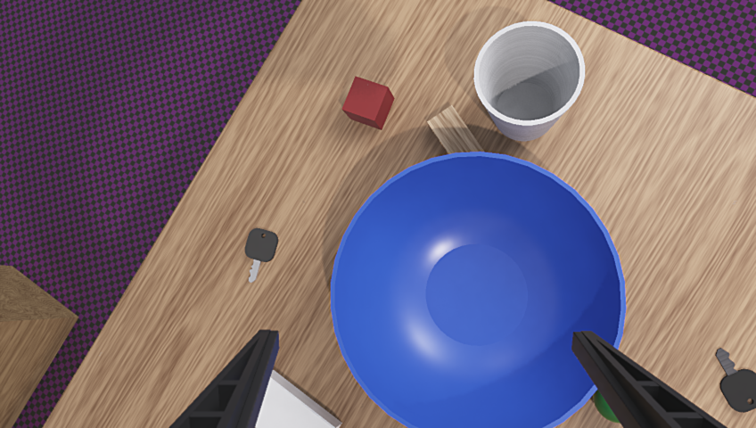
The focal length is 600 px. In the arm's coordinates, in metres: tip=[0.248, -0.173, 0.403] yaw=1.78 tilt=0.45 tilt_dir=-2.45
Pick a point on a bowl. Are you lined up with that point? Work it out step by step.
Bowl: at (475, 293)
Where the gripper would land: (479, 307)
Offset right in the image ≈ -0.003 m
Offset up in the image ≈ 0.010 m
Image right, in the arm's axes = (cos(yaw), sin(yaw)) = (cos(1.78), sin(1.78)) = (-0.208, 0.978)
Image up, in the arm's axes = (-sin(yaw), cos(yaw)) = (-0.978, -0.208)
Move = offset right × image right + offset up × image up = -0.003 × (-0.208, 0.978) + 0.010 × (-0.978, -0.208) = (-0.009, -0.005) m
Target = tip + move = (0.248, -0.173) + (-0.009, -0.005) = (0.239, -0.178) m
Distance to move = √((-0.009)² + (-0.005)²) = 0.010 m
Lined up (within 0.02 m)? 0.010 < 0.02, so yes
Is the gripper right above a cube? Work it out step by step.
Cube: at (368, 102)
Where the gripper would land: (479, 307)
Offset right in the image ≈ -0.083 m
Offset up in the image ≈ 0.160 m
Image right, in the arm's axes = (cos(yaw), sin(yaw)) = (cos(1.78), sin(1.78)) = (-0.208, 0.978)
Image up, in the arm's axes = (-sin(yaw), cos(yaw)) = (-0.978, -0.208)
Move = offset right × image right + offset up × image up = -0.083 × (-0.208, 0.978) + 0.160 × (-0.978, -0.208) = (-0.139, -0.114) m
Target = tip + move = (0.248, -0.173) + (-0.139, -0.114) = (0.109, -0.287) m
Distance to move = √((-0.139)² + (-0.114)²) = 0.180 m
Lined up (within 0.02 m)? 0.180 ≥ 0.02, so no
